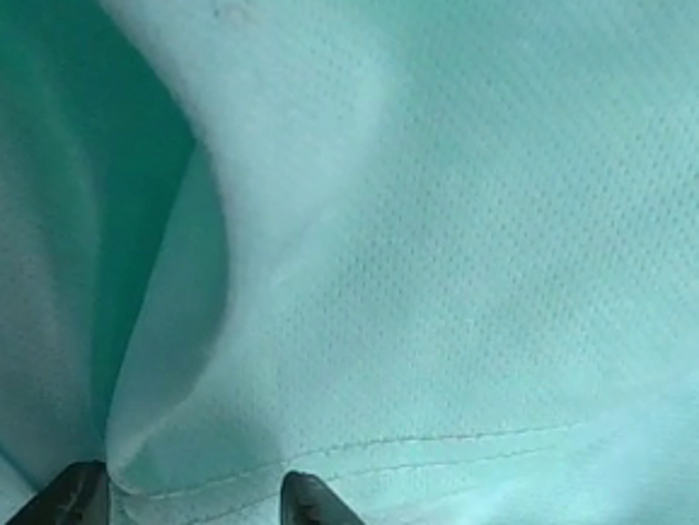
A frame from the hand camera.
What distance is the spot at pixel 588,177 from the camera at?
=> The depth is 133 millimeters.
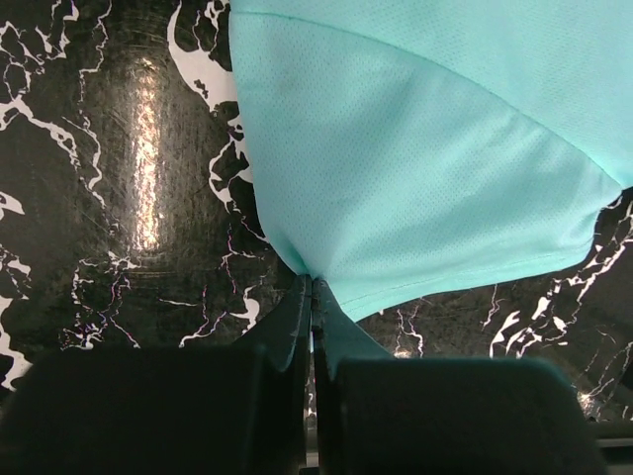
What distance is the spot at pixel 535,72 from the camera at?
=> The depth is 151 millimeters.
